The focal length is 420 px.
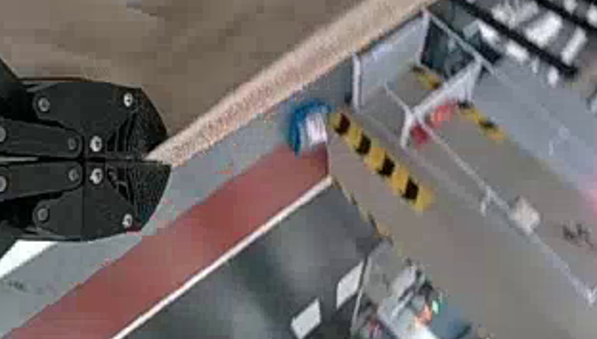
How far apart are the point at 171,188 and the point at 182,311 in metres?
1.639

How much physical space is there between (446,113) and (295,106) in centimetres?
82.4

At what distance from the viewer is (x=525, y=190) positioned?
2186mm

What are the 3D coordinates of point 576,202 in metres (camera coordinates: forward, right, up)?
(2.129, 1.459, -0.170)

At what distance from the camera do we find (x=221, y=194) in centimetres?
241.5

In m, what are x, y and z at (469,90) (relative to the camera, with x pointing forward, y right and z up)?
(2.380, 1.000, 0.459)

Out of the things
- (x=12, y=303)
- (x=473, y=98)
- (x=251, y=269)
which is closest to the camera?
(x=12, y=303)

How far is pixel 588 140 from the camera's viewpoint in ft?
7.655

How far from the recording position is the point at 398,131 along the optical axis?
237.5 cm

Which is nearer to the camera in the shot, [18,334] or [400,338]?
[18,334]

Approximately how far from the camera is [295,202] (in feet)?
10.546

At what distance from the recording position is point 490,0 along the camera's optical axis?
2.801 metres

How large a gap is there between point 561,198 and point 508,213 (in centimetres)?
33.5

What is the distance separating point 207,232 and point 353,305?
7.612 meters

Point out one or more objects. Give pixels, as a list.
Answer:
- towel (251, 102)

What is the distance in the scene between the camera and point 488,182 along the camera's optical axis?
222.5cm

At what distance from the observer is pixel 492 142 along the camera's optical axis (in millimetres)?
2348

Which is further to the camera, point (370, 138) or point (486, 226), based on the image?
point (370, 138)
